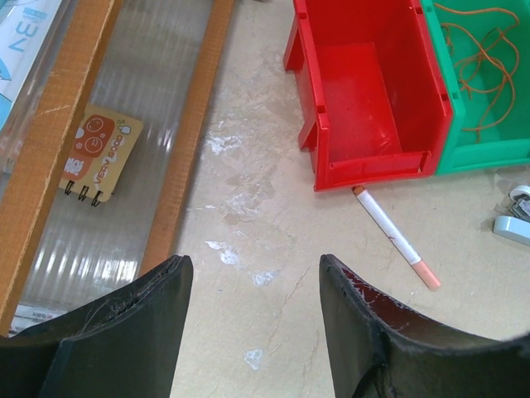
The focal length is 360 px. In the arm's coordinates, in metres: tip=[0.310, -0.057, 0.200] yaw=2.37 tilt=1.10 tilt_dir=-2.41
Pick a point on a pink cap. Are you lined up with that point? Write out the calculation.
Pink cap: at (424, 273)
Where the gripper would land if lowered straight down: (236, 283)
Gap right in the picture ≈ 0.180 m
Gap up in the picture ≈ 0.010 m
Picture right, in the arm's axes = (cos(yaw), sin(yaw)) = (cos(2.37), sin(2.37)) = (-0.717, 0.697)
Picture up, in the arm's axes = (-sin(yaw), cos(yaw)) = (-0.697, -0.717)
Move = gap right × picture right + gap up × picture up = 0.180 × (-0.717, 0.697) + 0.010 × (-0.697, -0.717) = (-0.136, 0.118) m
Target = tip + move = (0.310, -0.057) + (-0.136, 0.118) = (0.174, 0.061) m
Distance to move = √((-0.136)² + 0.118²) = 0.180 m
Lined up (within 0.02 m)? 0.180 ≥ 0.02, so no
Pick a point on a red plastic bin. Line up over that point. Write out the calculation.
Red plastic bin: at (361, 61)
Where the gripper would land if lowered straight down: (236, 283)
Gap right in the picture ≈ 0.132 m
Gap up in the picture ≈ 0.240 m
Picture right, in the arm's axes = (cos(yaw), sin(yaw)) = (cos(2.37), sin(2.37)) = (-0.717, 0.697)
Picture up, in the arm's axes = (-sin(yaw), cos(yaw)) = (-0.697, -0.717)
Move = gap right × picture right + gap up × picture up = 0.132 × (-0.717, 0.697) + 0.240 × (-0.697, -0.717) = (-0.262, -0.080) m
Target = tip + move = (0.310, -0.057) + (-0.262, -0.080) = (0.048, -0.137) m
Distance to move = √((-0.262)² + (-0.080)²) = 0.274 m
Lined up before moving (within 0.02 m)? 0.274 ≥ 0.02, so no
